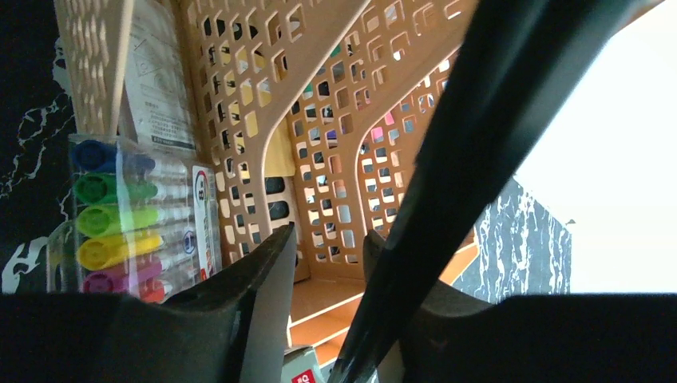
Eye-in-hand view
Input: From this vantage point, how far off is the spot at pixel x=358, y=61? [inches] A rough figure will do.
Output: 10 inches
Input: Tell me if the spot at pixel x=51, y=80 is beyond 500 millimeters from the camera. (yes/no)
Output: no
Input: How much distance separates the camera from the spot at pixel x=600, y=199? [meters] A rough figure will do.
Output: 0.68 meters
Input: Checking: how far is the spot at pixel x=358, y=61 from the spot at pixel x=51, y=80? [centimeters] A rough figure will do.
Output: 21 centimeters
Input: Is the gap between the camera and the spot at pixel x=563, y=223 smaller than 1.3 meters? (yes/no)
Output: yes
